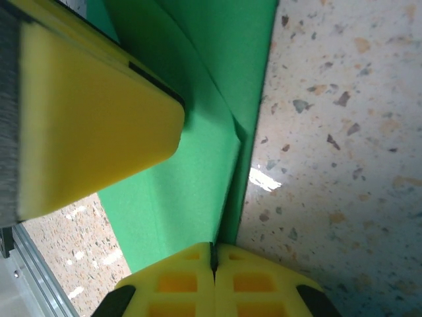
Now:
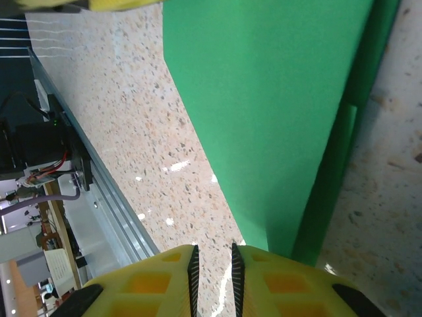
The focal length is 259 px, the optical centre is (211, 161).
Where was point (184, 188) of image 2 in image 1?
[110, 276]
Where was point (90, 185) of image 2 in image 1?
[11, 251]
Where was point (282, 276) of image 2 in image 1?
on the gripper
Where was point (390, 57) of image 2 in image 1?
[242, 225]
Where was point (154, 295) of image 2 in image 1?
on the gripper
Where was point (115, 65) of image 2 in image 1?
hidden
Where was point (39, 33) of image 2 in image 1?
out of view
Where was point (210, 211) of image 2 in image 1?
hidden
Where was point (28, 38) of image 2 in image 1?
out of view
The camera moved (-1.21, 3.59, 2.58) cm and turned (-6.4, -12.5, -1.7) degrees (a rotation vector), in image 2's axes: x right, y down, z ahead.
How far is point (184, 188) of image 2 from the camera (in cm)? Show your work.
In image 1: (110, 276)
Lens distortion: small
With the camera's turn undone = (110, 276) rotated by (6.4, 12.5, 1.7) degrees = (171, 235)
Parallax in y = 235 - 188 = 47 px
Pixels from centre = 235 - 161 = 74 px
Depth = (focal length * move down - pixels from centre * move ahead) / parallax = (259 * 3.59 - 74 * 2.58) / 47 = (929.81 - 190.92) / 47 = 738.89 / 47 = 15.7 cm
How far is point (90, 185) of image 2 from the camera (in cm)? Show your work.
In image 1: (11, 251)
Lens distortion: small
With the camera's turn undone = (11, 251) rotated by (6.4, 12.5, 1.7) degrees = (92, 206)
Parallax in y = 206 - 185 = 21 px
Pixels from centre = 206 - 161 = 45 px
Depth = (focal length * move down - pixels from centre * move ahead) / parallax = (259 * 3.59 - 45 * 2.58) / 21 = (929.81 - 116.1) / 21 = 813.71 / 21 = 38.7 cm
